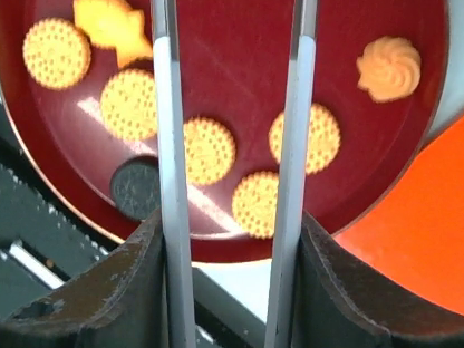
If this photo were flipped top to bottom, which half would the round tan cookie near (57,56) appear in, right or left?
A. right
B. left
B.
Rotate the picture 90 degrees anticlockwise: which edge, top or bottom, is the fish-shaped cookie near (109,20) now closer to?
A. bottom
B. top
A.
